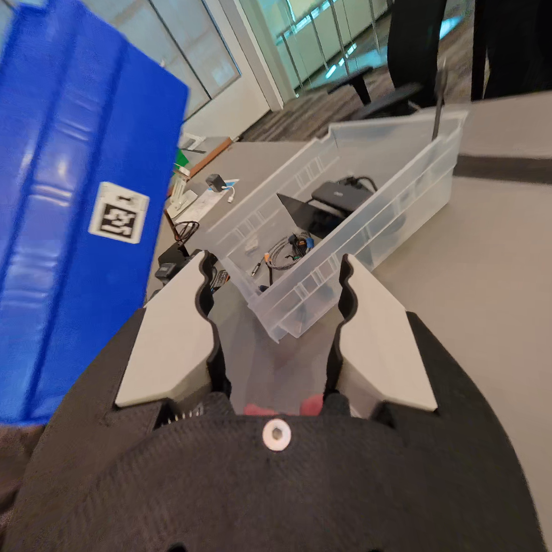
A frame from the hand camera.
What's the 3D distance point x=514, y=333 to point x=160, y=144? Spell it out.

Three hundred twenty-nine millimetres.

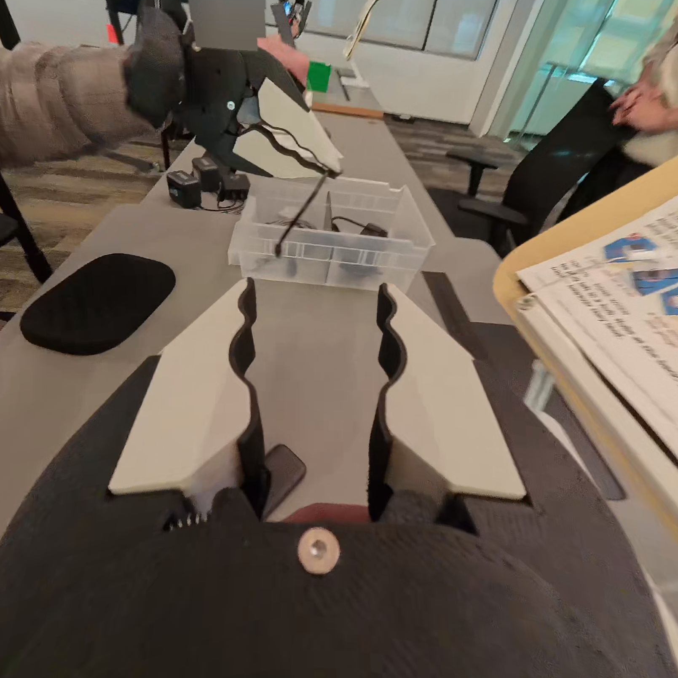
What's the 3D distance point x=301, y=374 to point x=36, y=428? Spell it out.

Two hundred sixty-seven millimetres.

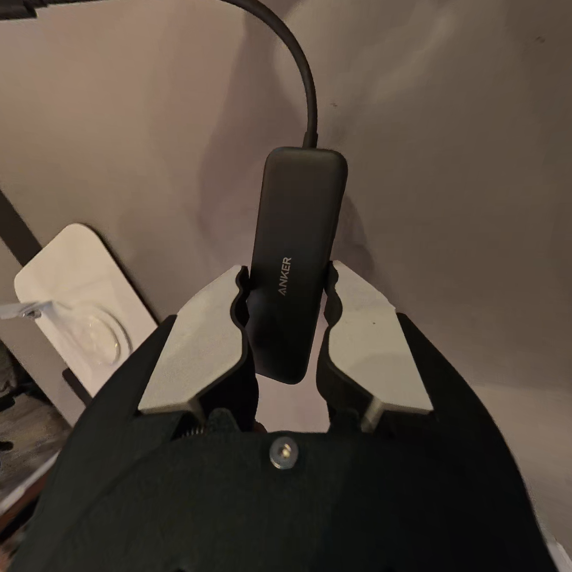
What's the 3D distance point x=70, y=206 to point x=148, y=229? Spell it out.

Ninety-one millimetres.

